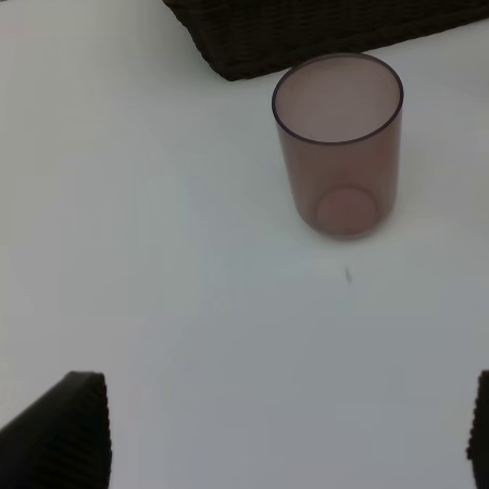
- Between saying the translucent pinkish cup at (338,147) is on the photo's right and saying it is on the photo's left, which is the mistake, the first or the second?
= the second
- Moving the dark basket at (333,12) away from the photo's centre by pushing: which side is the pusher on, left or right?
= left
